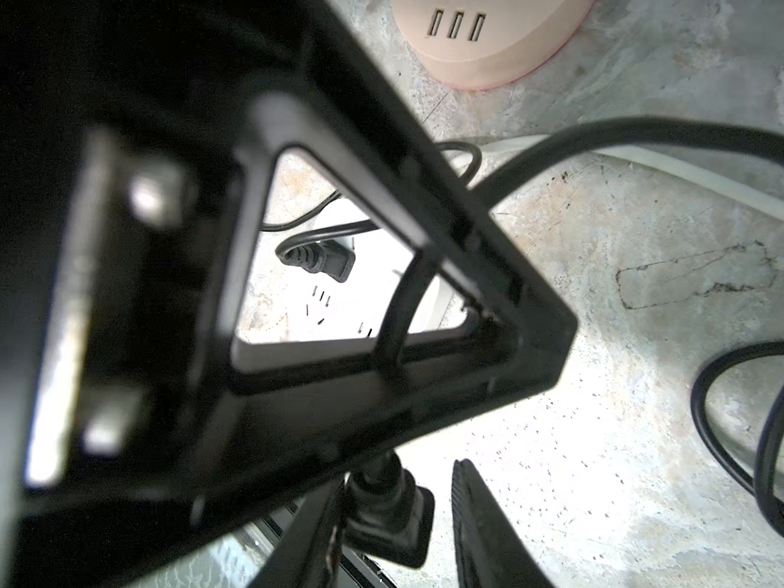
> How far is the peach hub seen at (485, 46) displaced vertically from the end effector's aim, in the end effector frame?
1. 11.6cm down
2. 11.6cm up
2. 11.6cm up
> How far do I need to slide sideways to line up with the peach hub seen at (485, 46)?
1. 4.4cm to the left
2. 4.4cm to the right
2. 4.4cm to the right
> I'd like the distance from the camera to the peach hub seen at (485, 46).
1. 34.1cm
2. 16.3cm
2. 16.3cm
